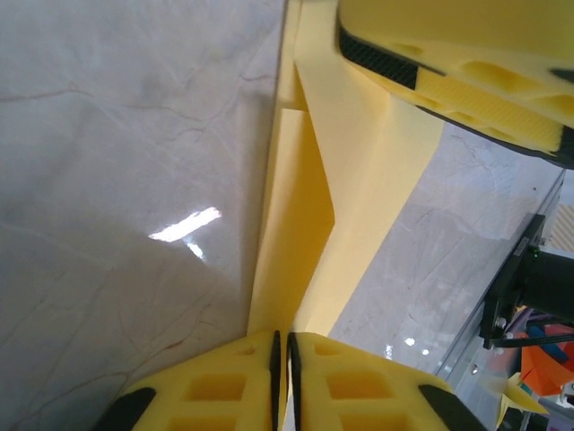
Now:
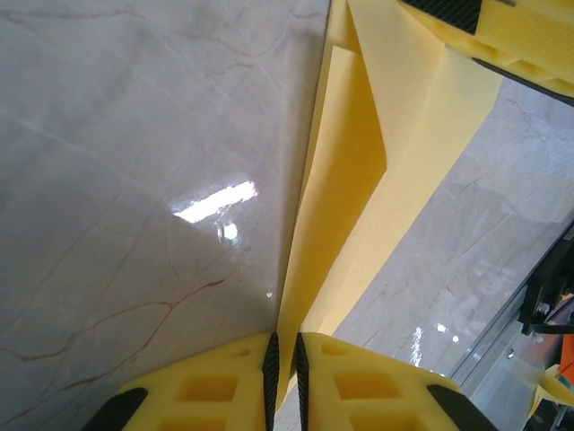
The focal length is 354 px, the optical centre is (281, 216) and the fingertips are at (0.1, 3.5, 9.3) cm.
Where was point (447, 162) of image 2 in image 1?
[400, 198]
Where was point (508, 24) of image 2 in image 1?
[442, 87]
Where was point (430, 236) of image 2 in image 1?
[390, 269]
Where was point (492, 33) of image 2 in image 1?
[430, 91]
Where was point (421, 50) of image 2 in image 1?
[366, 103]
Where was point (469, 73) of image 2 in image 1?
[414, 118]
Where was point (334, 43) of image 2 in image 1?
[284, 104]
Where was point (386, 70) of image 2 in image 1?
[332, 125]
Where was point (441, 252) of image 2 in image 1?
[401, 282]
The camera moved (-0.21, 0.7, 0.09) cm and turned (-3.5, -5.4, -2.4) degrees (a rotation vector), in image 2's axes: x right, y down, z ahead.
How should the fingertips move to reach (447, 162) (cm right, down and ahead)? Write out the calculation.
Match in image 1: (400, 198)
Lens distortion: small
With the camera's turn undone = (400, 198) rotated by (3.5, 5.4, 2.4) degrees = (440, 181)
Disparity in y = 181 − 162 = 19 px
Pixels from centre = 181 − 216 = -35 px
Depth = (focal length × move down − pixels from centre × move ahead) / disparity = (354 × 0.7 − (-35) × 0.09) / 19 = (247.8 − (-3.15)) / 19 = 250.95 / 19 = 13.2 cm
Right of the camera = (x − centre x) × depth / focal length = (447 − 281) × 13.2 / 354 = 6.2 cm
Down from the camera = (y − centre y) × depth / focal length = (162 − 216) × 13.2 / 354 = -2.0 cm
Offset = (right, down, depth) − fingertips = (6.2, -2.0, 13.2) − (0.1, 3.5, 9.3) = (6.1, -5.5, 3.9) cm
Between the fingers? no
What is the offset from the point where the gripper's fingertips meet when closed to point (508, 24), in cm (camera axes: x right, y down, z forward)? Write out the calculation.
Match in image 1: (442, 87)
Lens distortion: small
With the camera's turn undone = (442, 87) rotated by (3.5, 5.4, 2.4) degrees = (495, 63)
Disparity in y = 63 − 24 = 39 px
Pixels from centre = 63 − 216 = -153 px
Depth = (focal length × move down − pixels from centre × move ahead) / disparity = (354 × 0.7 − (-153) × 0.09) / 39 = (247.8 − (-13.77)) / 39 = 261.57 / 39 = 6.7 cm
Right of the camera = (x − centre x) × depth / focal length = (508 − 281) × 6.7 / 354 = 4.3 cm
Down from the camera = (y − centre y) × depth / focal length = (24 − 216) × 6.7 / 354 = -3.6 cm
Offset = (right, down, depth) − fingertips = (4.3, -3.6, 6.7) − (0.1, 3.5, 9.3) = (4.2, -7.1, -2.6) cm
Between the fingers? no
